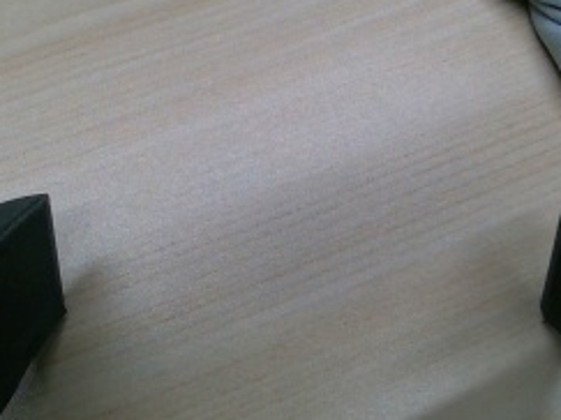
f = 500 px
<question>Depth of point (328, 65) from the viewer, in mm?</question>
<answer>It's about 121 millimeters away.</answer>
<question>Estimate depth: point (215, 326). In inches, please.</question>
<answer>I'd say 3.8 inches.</answer>
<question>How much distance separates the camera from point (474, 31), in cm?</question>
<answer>About 12.7 centimeters from the camera.</answer>
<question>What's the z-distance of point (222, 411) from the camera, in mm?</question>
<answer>Maybe 90 millimeters.</answer>
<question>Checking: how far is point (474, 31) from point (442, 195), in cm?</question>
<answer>About 4.8 centimeters apart.</answer>
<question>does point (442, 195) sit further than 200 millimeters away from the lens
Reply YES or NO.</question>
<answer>NO.</answer>
